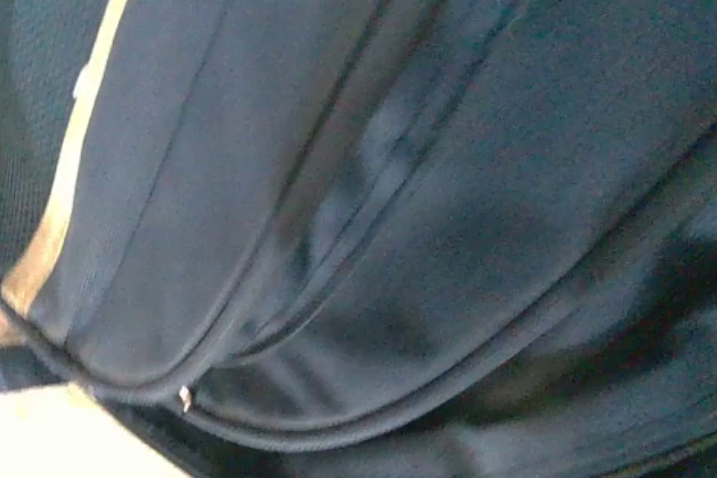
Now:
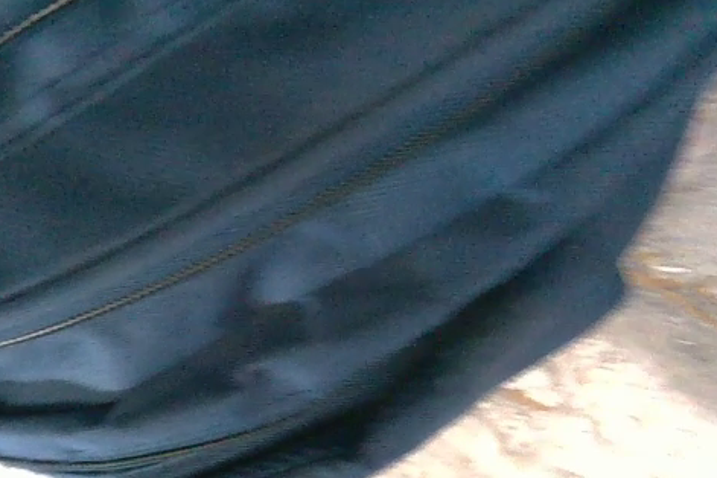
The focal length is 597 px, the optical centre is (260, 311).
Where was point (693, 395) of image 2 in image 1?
out of view
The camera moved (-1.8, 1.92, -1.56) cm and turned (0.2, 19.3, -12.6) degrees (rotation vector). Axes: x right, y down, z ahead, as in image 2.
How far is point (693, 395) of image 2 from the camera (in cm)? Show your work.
Match in image 1: out of view, so can't triangulate
Estimated depth ≈ 20.5 cm
